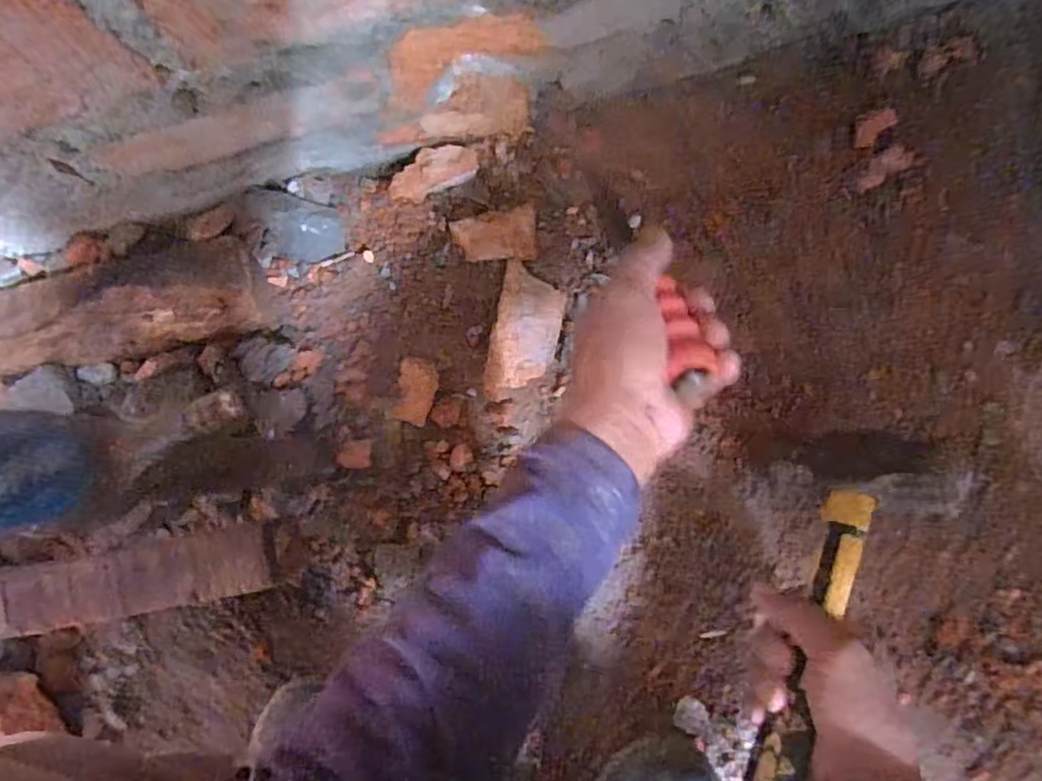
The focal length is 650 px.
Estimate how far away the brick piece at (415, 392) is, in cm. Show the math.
Edge pixels: (422, 358), (410, 425)
Physical span ≈ 5.7 cm
Apparent span = √((422 − 410)² + (425 − 358)²) = 68 px
Distance = focal length × physical span / apparent span = 650 × 5.7 / 68 = 54.5 cm
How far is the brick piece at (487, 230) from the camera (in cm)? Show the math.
Edge pixels: (452, 239), (536, 222)
Physical span ≈ 7.2 cm
Apparent span = √((536 − 452)² + (239 − 222)²) = 86 px
Distance = focal length × physical span / apparent span = 650 × 7.2 / 86 = 54.4 cm
